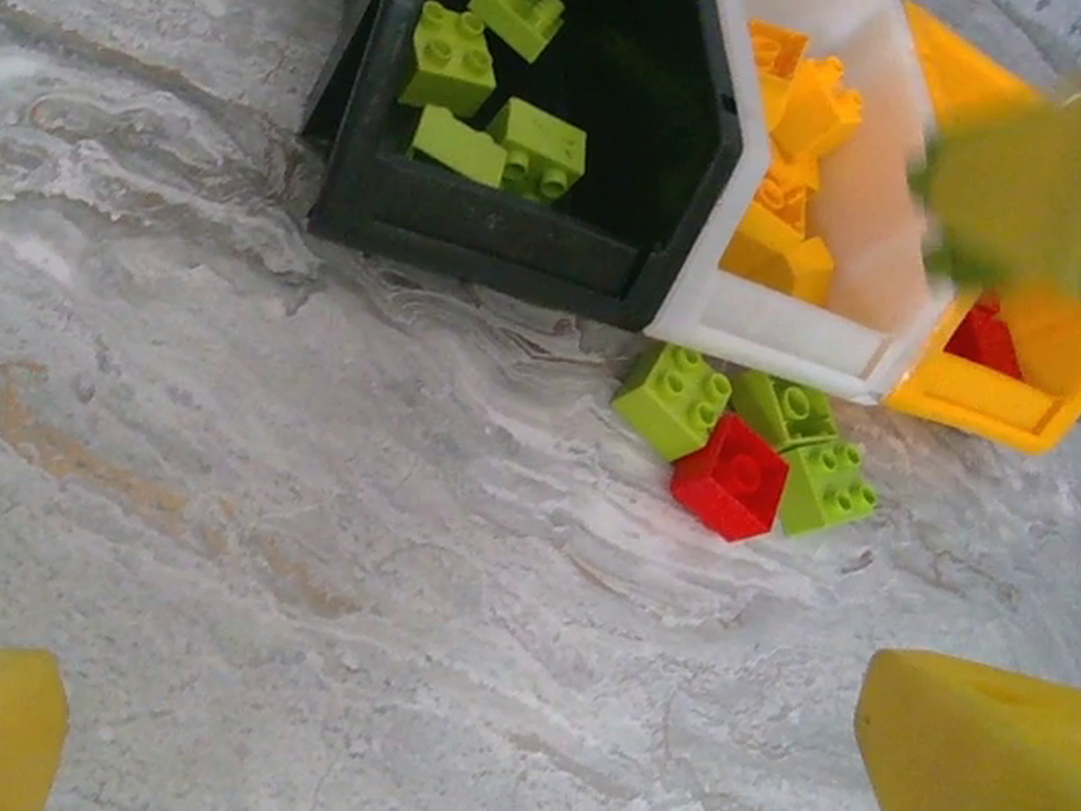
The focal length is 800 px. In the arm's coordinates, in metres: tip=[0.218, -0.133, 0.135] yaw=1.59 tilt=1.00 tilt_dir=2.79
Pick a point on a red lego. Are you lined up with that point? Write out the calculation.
Red lego: pixel (730, 476)
Spot straight below the gripper: (211, 737)
Gap right in the picture ≈ 0.158 m
Gap up in the picture ≈ 0.084 m
Picture right, in the arm's axes = (cos(yaw), sin(yaw)) = (cos(1.59), sin(1.59)) = (-0.019, 1.000)
Picture up, in the arm's axes = (-sin(yaw), cos(yaw)) = (-1.000, -0.019)
Move = gap right * picture right + gap up * picture up = 0.158 * (-0.019, 1.000) + 0.084 * (-1.000, -0.019) = (-0.087, 0.156) m
New position = tip + move = (0.218, -0.133) + (-0.087, 0.156) = (0.131, 0.023) m
Length of the move = sqrt((-0.087)^2 + 0.156^2) = 0.179 m
Lined up (within 0.02 m)? 0.179 >= 0.02, so no
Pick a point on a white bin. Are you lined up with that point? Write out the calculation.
White bin: pixel (846, 293)
Spot straight below the gripper: (211, 737)
Gap right in the picture ≈ 0.234 m
Gap up in the picture ≈ 0.176 m
Picture right, in the arm's axes = (cos(yaw), sin(yaw)) = (cos(1.59), sin(1.59)) = (-0.019, 1.000)
Picture up, in the arm's axes = (-sin(yaw), cos(yaw)) = (-1.000, -0.019)
Move = gap right * picture right + gap up * picture up = 0.234 * (-0.019, 1.000) + 0.176 * (-1.000, -0.019) = (-0.180, 0.231) m
New position = tip + move = (0.218, -0.133) + (-0.180, 0.231) = (0.038, 0.098) m
Length of the move = sqrt((-0.180)^2 + 0.231^2) = 0.293 m
Lined up (within 0.02 m)? 0.293 >= 0.02, so no
